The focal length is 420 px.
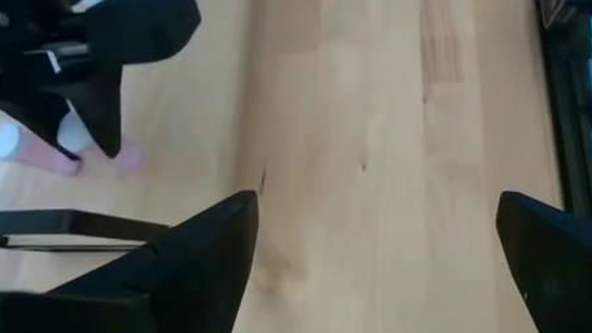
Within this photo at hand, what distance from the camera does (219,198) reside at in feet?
1.075

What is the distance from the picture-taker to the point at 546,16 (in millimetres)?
309

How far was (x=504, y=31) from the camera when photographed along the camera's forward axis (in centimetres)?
33.6

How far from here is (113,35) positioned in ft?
0.706

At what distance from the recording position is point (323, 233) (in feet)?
1.111

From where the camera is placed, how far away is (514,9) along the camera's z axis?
0.338m

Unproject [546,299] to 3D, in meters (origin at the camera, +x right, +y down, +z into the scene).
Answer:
(0.051, 0.027, 0.082)

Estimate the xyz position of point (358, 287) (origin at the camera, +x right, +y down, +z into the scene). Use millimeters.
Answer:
(48, 91, 318)

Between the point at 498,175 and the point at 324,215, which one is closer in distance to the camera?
the point at 498,175

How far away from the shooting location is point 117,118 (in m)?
0.283

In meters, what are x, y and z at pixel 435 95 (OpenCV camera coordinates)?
(0.118, -0.060, 0.340)

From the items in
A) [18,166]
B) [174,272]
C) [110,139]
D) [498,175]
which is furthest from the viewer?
[18,166]

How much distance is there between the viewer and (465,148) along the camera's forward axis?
0.321m

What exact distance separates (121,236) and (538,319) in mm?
194

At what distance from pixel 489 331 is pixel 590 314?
0.805 feet

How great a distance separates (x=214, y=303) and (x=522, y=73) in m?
0.328

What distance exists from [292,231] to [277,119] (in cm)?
10.1

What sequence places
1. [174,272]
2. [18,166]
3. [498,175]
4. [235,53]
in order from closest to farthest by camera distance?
[174,272] → [498,175] → [235,53] → [18,166]

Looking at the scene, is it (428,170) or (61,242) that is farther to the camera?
(61,242)

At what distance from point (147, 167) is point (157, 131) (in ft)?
0.104

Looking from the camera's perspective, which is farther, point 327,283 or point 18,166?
point 18,166

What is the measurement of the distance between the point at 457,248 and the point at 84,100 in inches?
10.48

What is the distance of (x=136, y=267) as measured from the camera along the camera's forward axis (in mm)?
70
